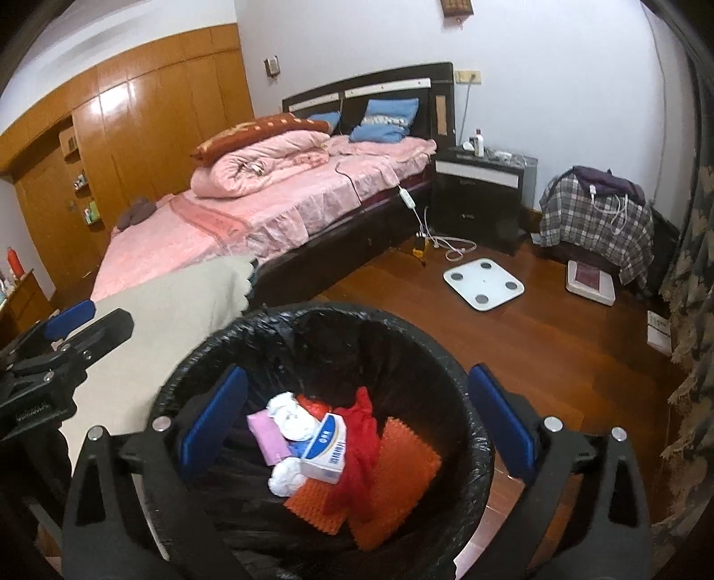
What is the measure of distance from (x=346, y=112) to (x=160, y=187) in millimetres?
2335

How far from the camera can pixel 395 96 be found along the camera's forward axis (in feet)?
4.850

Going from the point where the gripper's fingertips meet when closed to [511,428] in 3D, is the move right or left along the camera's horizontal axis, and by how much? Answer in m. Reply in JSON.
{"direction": "right", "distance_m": 0.052}

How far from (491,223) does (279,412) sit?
1.295m

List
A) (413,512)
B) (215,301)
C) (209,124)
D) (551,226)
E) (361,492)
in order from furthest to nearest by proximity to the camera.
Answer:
1. (209,124)
2. (551,226)
3. (215,301)
4. (361,492)
5. (413,512)

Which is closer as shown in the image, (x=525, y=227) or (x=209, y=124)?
(x=525, y=227)

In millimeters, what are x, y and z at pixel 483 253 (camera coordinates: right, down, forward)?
(642, -200, 1289)

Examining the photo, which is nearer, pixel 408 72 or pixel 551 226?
pixel 551 226

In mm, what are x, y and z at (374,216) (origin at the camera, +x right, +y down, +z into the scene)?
(79, -366, 1275)

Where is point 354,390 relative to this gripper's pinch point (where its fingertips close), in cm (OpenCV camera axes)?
(-0.5, 10.1, 24.2)

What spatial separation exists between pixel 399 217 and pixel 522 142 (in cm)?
85.5

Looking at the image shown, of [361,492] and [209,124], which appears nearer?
[361,492]

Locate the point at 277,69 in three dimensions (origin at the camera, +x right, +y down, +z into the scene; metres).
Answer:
(-0.856, -2.365, 2.089)

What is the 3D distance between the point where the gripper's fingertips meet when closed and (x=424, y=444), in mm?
158

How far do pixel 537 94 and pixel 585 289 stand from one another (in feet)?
3.390

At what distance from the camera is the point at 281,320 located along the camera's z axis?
1.049ft

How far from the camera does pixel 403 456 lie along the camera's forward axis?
0.233m

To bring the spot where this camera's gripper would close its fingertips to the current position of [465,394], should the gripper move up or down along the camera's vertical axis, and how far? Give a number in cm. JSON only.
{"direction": "down", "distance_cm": 5.4}

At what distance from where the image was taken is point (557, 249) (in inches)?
43.74

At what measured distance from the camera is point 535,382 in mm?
701

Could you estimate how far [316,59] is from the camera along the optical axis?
1.741m

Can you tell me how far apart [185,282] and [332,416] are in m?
0.399

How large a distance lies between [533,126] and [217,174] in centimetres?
162.1

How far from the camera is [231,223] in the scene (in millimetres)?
912

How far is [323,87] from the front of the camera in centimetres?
186.5

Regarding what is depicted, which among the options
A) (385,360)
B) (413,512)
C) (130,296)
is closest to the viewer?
(413,512)

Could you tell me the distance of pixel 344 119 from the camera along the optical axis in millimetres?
1879
